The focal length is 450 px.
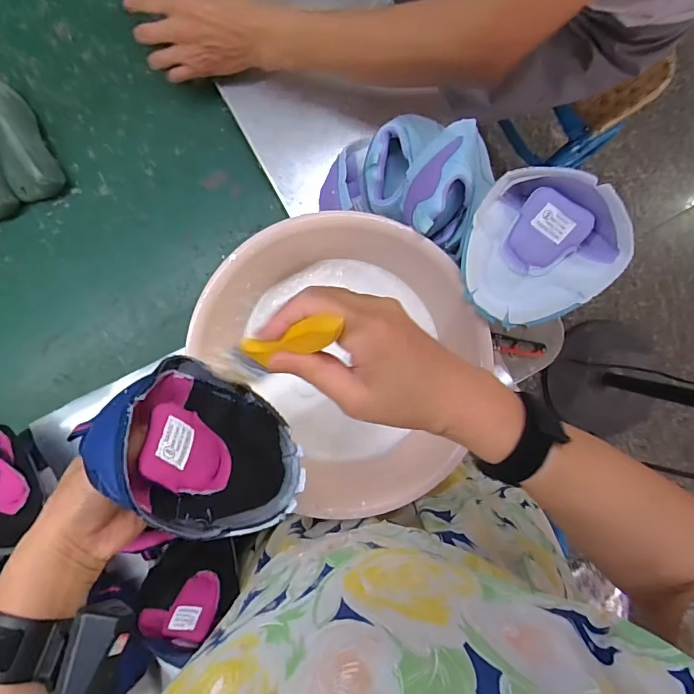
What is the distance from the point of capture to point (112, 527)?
33.5 cm

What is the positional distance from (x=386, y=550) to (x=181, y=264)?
1.547ft

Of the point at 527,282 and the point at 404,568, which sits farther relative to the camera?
the point at 527,282

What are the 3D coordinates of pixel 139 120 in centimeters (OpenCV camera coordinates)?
(-27.5, -30.0, 60.1)

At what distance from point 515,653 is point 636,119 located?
1.637 meters

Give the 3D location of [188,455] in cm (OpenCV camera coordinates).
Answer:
(-11.6, 8.0, 33.1)

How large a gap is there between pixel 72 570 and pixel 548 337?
0.562 metres

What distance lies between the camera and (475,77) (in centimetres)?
47.3

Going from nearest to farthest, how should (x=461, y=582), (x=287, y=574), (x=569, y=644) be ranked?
(x=569, y=644)
(x=461, y=582)
(x=287, y=574)

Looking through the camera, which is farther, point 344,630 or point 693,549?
point 693,549

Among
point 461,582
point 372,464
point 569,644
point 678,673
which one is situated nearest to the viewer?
point 678,673

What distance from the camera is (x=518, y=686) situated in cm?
19.0

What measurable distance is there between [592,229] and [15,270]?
0.705m

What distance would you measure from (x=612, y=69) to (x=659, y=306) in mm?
985

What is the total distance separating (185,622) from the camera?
52.1 centimetres

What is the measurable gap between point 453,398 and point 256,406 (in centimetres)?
17.8

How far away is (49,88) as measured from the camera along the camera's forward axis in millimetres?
598

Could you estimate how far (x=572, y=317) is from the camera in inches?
55.06

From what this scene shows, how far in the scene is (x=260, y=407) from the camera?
38.6cm

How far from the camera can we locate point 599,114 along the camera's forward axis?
0.821 metres

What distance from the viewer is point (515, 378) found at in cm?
59.6

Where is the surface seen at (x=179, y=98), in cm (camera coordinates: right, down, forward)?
(-21.9, -32.6, 59.2)

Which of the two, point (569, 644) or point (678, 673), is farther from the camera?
point (569, 644)
